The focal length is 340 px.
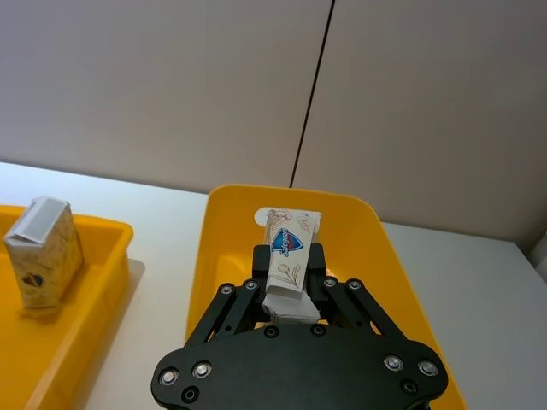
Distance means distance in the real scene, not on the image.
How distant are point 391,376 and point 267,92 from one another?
420 millimetres

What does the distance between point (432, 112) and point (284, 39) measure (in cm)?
22.8

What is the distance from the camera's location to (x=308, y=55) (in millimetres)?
427

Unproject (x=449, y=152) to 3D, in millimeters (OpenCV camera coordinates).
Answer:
(265, -79, 505)

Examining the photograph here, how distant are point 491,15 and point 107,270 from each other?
501mm

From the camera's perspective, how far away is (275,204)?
400 millimetres

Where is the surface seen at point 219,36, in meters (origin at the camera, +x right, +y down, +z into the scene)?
(-0.070, -0.212, 0.419)

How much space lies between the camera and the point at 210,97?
1.557 ft

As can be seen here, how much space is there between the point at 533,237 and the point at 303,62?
1.734 feet

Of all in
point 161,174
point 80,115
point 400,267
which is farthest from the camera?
point 161,174

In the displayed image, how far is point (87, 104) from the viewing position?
1.610 feet

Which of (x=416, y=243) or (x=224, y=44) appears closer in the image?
(x=224, y=44)

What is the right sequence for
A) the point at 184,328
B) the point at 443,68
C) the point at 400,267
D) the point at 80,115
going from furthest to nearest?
the point at 80,115 > the point at 443,68 > the point at 184,328 > the point at 400,267

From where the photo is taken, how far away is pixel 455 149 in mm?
503

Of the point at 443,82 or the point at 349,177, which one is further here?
the point at 349,177

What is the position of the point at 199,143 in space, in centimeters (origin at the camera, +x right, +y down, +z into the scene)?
(-11.8, -9.5, 52.6)

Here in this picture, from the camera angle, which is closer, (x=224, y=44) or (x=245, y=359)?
(x=245, y=359)

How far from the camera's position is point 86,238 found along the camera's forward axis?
0.39 meters

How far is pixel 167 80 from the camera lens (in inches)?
18.19

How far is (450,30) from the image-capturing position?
0.39 m

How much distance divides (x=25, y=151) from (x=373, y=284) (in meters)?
0.58

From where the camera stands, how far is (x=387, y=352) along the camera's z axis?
0.11m

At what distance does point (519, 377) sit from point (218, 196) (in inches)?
16.70
